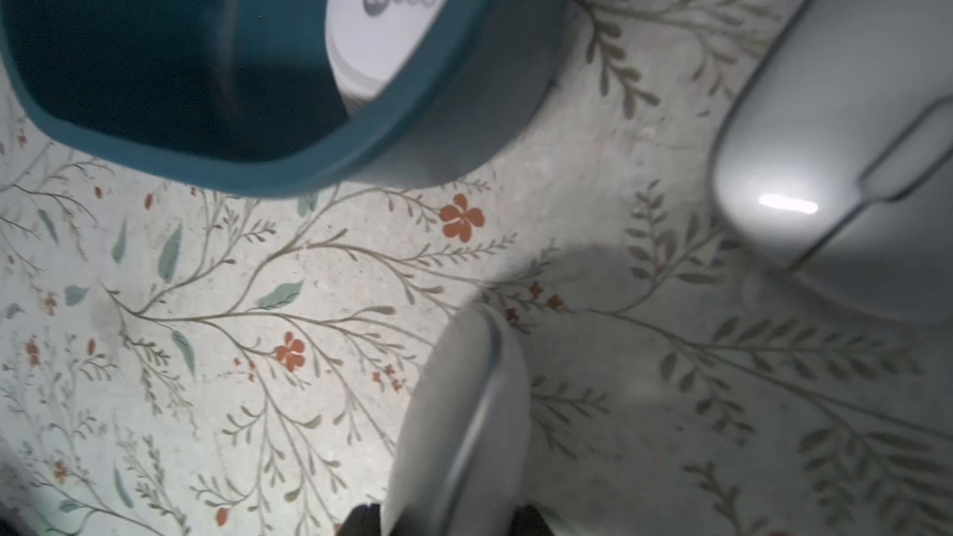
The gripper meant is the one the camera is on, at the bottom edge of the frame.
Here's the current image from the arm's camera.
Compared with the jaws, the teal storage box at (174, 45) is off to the left.
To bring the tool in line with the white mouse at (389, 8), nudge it left.
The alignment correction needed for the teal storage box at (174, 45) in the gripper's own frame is 10.4 cm left and 10.2 cm up.
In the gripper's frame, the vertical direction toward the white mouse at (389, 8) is up.
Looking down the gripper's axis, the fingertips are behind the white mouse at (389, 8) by 4.8 cm.
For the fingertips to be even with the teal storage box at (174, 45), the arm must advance 10.8 cm.
